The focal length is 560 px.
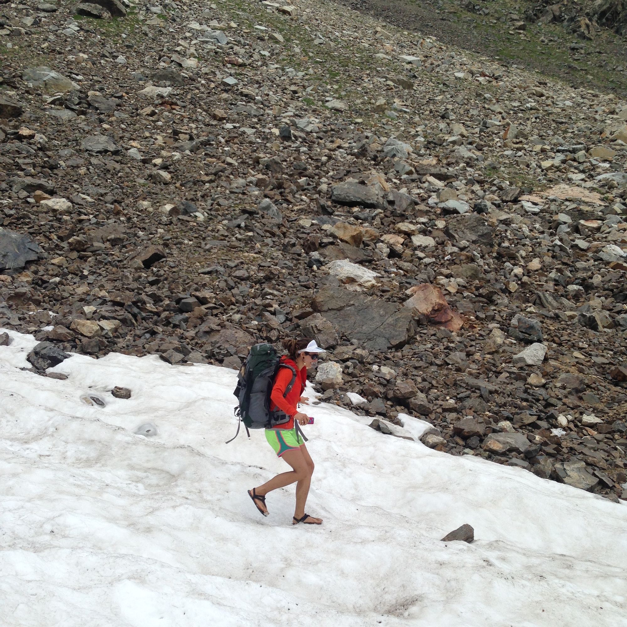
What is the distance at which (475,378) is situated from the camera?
8.98 metres

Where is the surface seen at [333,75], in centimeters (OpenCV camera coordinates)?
(75, -886, 2103)

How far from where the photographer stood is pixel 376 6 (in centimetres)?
3450

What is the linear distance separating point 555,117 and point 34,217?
18000mm

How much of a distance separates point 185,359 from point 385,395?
3.14 meters

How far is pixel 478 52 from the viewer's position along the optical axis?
101 ft

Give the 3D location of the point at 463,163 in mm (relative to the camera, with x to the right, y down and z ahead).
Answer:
(4386, -4386, 16500)

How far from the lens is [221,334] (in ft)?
30.7

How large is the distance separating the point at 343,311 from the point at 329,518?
494 cm

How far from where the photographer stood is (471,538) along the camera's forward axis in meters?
5.58

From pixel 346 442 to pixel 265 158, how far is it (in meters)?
9.62

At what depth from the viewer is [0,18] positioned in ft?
57.0

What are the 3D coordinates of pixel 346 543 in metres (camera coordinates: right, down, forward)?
(0.30, 2.07, 5.08)

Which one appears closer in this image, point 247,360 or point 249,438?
point 247,360

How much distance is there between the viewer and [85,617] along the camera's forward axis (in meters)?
3.34

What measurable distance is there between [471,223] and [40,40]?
46.3 feet

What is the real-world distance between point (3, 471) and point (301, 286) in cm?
665

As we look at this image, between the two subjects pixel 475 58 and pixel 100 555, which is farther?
pixel 475 58

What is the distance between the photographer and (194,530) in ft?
16.1

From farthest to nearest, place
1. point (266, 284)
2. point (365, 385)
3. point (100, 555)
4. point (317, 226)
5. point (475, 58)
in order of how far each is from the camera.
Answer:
point (475, 58), point (317, 226), point (266, 284), point (365, 385), point (100, 555)

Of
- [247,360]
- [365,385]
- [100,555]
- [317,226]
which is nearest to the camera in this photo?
[100,555]

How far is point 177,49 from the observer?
1939cm

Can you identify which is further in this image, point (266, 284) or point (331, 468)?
point (266, 284)
